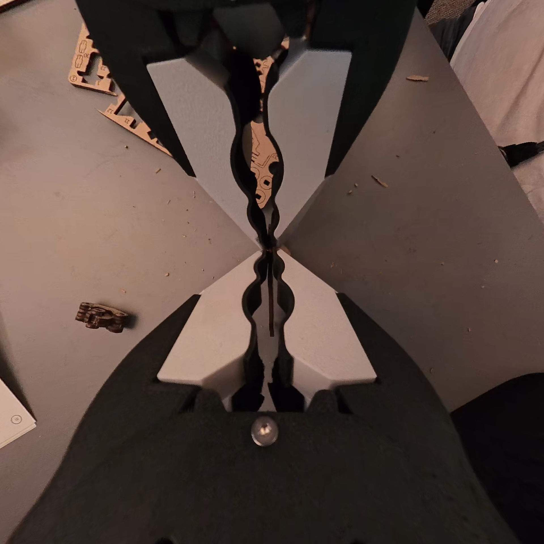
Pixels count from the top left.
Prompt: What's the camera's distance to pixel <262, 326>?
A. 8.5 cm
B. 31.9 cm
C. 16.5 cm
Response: C. 16.5 cm

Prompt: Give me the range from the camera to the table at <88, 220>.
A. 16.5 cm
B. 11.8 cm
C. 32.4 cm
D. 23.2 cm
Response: A. 16.5 cm

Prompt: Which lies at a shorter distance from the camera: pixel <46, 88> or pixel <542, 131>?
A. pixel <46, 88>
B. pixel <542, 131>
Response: A. pixel <46, 88>

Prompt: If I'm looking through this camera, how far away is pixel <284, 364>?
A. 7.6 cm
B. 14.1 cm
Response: A. 7.6 cm

